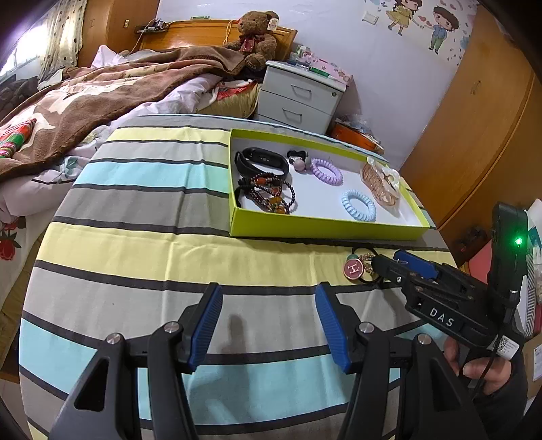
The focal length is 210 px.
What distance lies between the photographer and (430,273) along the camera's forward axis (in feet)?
0.563

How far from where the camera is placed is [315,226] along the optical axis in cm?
18.5

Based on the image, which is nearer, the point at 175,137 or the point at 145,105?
the point at 175,137

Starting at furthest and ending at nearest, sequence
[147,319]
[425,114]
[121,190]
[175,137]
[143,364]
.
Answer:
1. [425,114]
2. [175,137]
3. [121,190]
4. [147,319]
5. [143,364]

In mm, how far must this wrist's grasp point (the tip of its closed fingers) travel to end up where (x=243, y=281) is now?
34

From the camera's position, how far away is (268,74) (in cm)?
80.6

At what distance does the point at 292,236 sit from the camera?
0.630 feet

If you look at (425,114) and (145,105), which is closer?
(145,105)

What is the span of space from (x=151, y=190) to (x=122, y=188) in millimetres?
35

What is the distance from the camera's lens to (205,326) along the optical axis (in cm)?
8.5

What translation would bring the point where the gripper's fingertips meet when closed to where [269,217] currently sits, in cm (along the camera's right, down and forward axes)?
(0.1, -4.7, 3.5)

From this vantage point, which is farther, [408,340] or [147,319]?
[147,319]

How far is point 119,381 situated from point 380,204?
1.106ft

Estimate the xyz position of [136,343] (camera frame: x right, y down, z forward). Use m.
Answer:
(-0.056, 0.047, 0.067)

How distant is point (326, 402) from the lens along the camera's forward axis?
0.111 metres

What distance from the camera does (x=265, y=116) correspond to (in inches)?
38.50

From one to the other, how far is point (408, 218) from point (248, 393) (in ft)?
1.053

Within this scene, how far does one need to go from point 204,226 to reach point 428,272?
23.5 cm

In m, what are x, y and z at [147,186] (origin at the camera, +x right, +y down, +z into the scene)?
(-0.127, -0.049, 0.190)

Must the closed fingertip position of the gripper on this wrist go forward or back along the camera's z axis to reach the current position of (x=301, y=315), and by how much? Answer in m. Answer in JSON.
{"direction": "forward", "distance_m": 0.022}

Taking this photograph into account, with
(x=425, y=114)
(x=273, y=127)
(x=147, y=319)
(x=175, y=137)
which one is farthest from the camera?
(x=425, y=114)

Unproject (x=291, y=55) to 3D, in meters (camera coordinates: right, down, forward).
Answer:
(0.147, -1.129, 0.959)

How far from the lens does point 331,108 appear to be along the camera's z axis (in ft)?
2.746

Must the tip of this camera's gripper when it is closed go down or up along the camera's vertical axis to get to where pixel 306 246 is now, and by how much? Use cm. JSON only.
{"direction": "up", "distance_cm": 2.2}

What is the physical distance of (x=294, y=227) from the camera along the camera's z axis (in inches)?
7.14

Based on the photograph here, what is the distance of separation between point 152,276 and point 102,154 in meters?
0.207

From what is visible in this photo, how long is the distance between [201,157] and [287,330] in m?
0.217
